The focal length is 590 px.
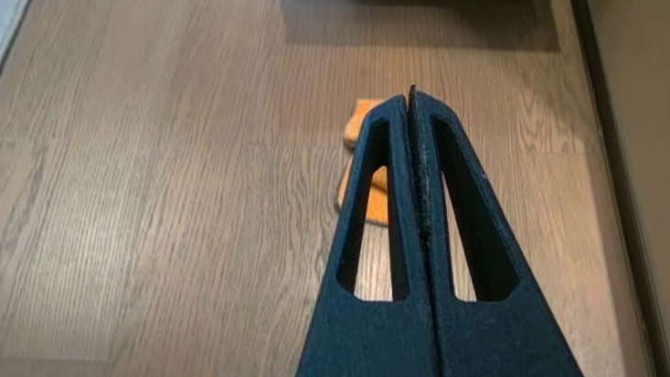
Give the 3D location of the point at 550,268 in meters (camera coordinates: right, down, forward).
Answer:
(0.271, 0.100, 0.741)

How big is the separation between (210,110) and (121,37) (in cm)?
21.0

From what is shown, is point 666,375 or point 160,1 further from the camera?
point 160,1

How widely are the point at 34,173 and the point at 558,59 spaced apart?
0.789m

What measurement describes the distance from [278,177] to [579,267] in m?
0.412

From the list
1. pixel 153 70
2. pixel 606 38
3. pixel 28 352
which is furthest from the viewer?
pixel 153 70

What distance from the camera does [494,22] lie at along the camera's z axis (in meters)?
0.932

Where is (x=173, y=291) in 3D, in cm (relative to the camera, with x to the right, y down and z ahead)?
(-20.1, 12.4, 74.1)

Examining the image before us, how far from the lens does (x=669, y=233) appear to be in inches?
25.69

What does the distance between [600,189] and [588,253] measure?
0.099 meters

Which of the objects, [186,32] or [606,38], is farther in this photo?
[186,32]

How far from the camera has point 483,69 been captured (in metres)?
0.888

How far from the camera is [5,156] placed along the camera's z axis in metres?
0.833

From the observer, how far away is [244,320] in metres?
0.724

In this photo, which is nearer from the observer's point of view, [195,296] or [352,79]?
[195,296]

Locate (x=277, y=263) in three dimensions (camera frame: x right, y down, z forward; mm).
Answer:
(-75, 92, 754)

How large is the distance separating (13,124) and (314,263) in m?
0.490

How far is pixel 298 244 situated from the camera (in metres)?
0.765

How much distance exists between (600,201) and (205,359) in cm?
54.6

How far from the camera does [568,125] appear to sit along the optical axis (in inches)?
33.02

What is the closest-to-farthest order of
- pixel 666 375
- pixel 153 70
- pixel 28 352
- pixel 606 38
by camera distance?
pixel 666 375 < pixel 28 352 < pixel 606 38 < pixel 153 70

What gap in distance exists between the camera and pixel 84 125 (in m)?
0.853

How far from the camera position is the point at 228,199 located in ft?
2.608
